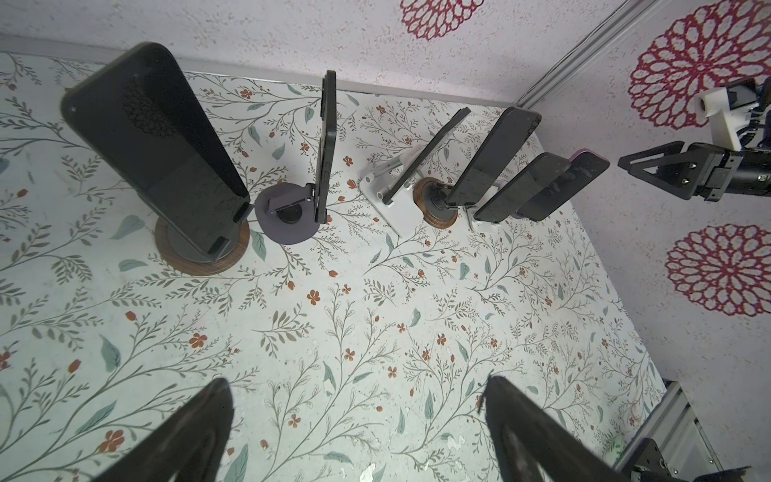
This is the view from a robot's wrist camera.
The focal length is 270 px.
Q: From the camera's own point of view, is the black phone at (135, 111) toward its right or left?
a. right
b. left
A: b. left
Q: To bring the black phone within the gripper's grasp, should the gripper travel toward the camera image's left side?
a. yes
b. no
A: a. yes
